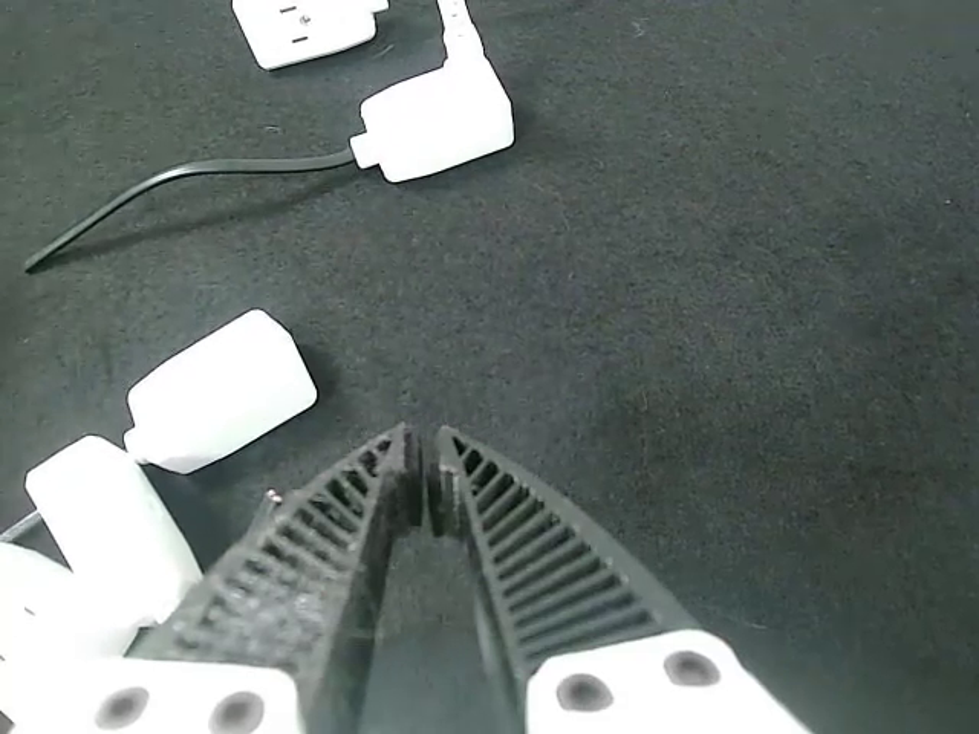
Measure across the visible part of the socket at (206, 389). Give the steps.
True size: about 3.3 cm
Endpoints: (184, 351), (241, 446)
Apparent size = sqrt((241 - 184)^2 + (446 - 351)^2) = 111 px
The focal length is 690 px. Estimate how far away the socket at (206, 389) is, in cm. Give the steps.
Depth = focal length * true size / apparent size = 690 * 3.3 / 111 = 20.5 cm
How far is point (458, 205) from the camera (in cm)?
24.1
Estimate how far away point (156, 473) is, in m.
0.212
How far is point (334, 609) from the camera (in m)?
0.087
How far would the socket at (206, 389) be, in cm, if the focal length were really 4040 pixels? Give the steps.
Depth = focal length * true size / apparent size = 4040 * 3.3 / 111 = 120.1 cm
